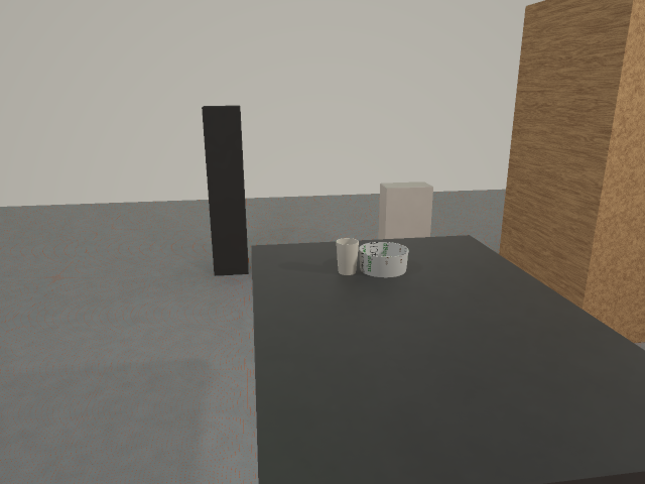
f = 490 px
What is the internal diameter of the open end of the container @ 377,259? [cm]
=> 10 cm
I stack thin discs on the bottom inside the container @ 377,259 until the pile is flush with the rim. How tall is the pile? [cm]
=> 4 cm
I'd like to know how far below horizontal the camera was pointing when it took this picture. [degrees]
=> 17 deg
